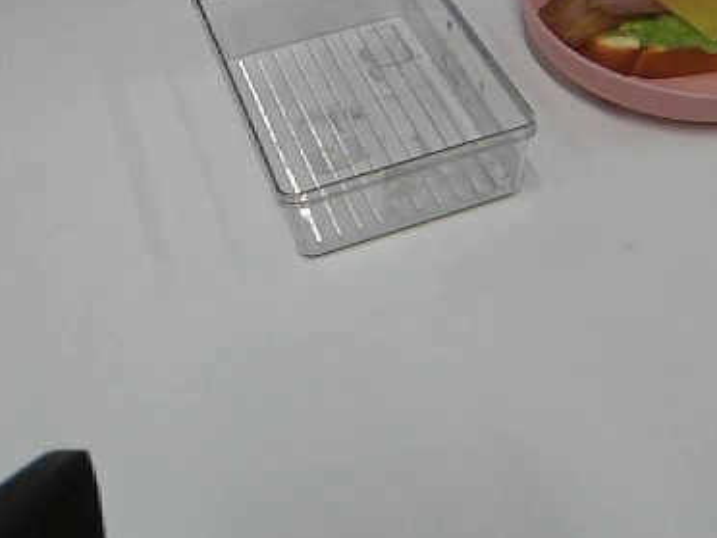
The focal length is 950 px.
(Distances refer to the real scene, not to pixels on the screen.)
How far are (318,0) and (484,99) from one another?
13.3 centimetres

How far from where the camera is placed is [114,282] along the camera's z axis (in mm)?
477

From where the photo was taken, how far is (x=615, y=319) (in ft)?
1.439

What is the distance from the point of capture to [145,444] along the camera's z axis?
16.37 inches

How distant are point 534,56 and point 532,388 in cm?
23.8

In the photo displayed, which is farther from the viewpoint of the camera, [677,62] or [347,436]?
[677,62]

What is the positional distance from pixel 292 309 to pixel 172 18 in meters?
0.257

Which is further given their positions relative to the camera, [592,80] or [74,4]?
[74,4]

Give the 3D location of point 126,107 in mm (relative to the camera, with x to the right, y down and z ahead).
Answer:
(-135, -94, 563)

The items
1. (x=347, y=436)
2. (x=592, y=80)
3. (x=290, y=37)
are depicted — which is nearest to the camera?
(x=347, y=436)

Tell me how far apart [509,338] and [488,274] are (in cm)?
3.9

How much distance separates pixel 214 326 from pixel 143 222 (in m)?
0.083

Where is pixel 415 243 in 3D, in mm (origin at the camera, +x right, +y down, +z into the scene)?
(29, -13, 478)

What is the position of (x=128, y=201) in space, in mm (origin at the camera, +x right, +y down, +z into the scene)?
(-122, -36, 513)

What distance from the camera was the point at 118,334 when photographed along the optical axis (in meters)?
0.456

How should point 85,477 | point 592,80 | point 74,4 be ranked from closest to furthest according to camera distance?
point 85,477 → point 592,80 → point 74,4

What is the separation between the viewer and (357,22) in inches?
23.59

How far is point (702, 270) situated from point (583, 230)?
61 mm

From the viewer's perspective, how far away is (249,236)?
49.1 cm

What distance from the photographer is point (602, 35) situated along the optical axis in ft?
1.760

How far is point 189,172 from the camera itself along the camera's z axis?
524 mm

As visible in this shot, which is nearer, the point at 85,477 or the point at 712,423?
the point at 85,477

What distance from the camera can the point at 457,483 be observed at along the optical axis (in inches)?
15.39
